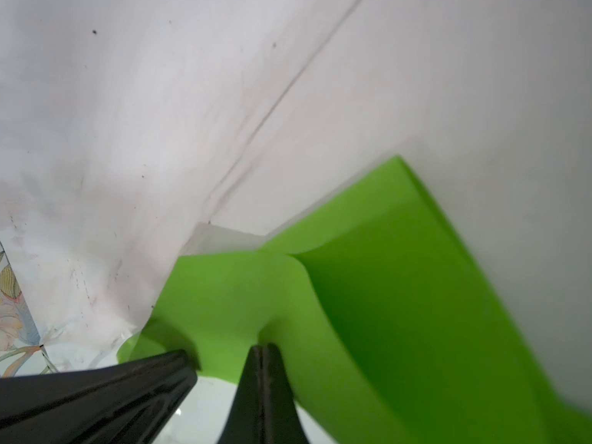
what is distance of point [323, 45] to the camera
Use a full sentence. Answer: The distance between the camera and point [323, 45] comes out to 55 mm.
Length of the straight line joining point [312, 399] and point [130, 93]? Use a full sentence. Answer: The actual distance between point [312, 399] and point [130, 93] is close to 120 mm.
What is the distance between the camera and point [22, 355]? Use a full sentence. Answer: Measured from the camera, point [22, 355] is 454 mm away.
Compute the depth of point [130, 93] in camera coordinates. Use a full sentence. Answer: Point [130, 93] appears at a camera distance of 90 mm.
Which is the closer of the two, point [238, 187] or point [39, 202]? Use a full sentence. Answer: Between point [238, 187] and point [39, 202], the one that comes first in depth is point [238, 187].
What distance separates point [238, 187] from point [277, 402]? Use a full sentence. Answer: As the crow flies, point [238, 187] to point [277, 402] is 57 mm.
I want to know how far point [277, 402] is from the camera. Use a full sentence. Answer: Point [277, 402] has a depth from the camera of 68 mm.
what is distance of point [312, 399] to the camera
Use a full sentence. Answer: The camera sees point [312, 399] at a depth of 84 mm.
